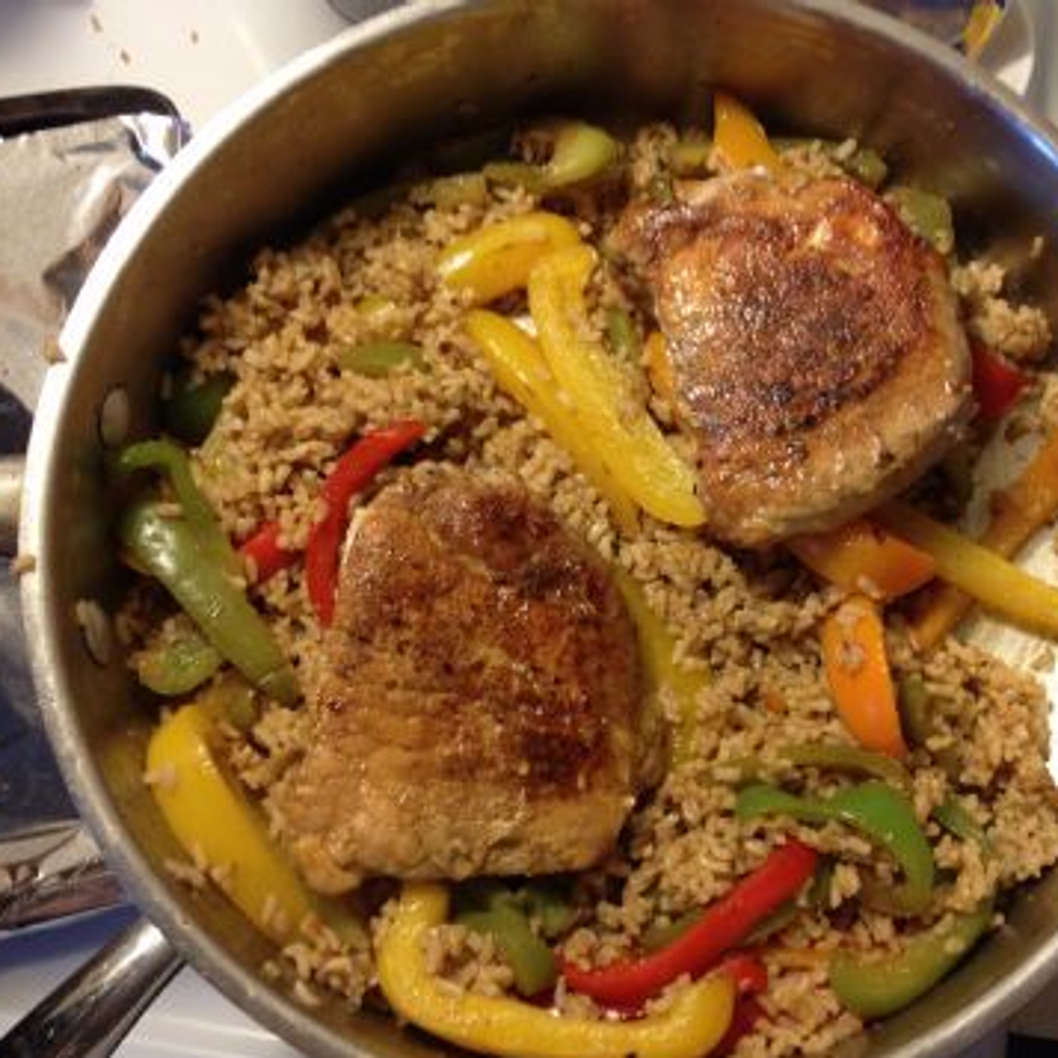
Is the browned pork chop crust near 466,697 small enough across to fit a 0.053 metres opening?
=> No.
